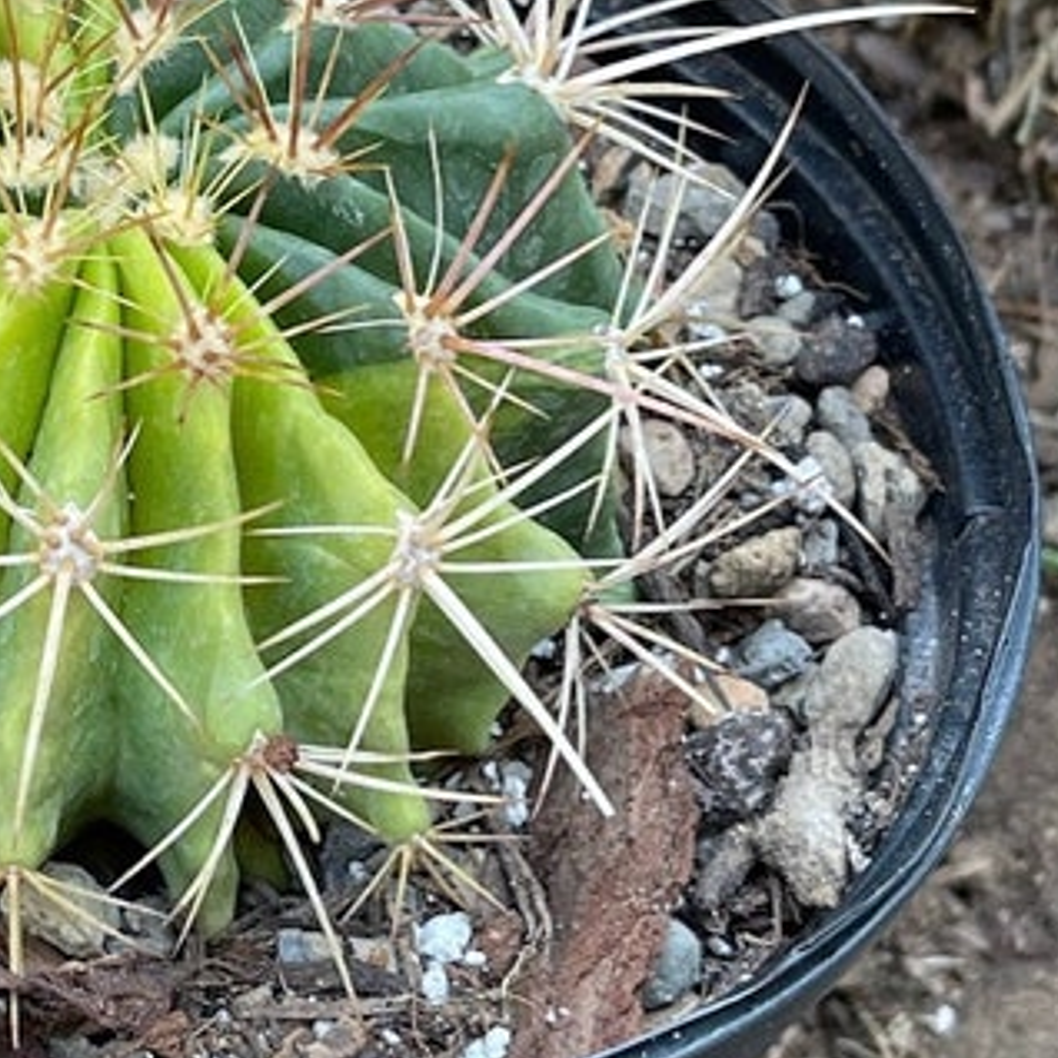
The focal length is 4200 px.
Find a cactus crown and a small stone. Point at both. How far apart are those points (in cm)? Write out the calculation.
Cactus crown: pixel (131, 334), depth ≈ 33.3 cm
Small stone: pixel (813, 823), depth ≈ 37.1 cm
Offset across the image ≈ 7.4 cm
Depth offset = 37.1 - 33.3 = 3.8 cm
Distance = √(offset across the image² + depth offset²) = √(7.4² + 3.8²) = 8.3 cm
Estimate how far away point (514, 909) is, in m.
0.37
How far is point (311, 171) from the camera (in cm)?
35.0
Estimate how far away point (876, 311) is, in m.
0.42
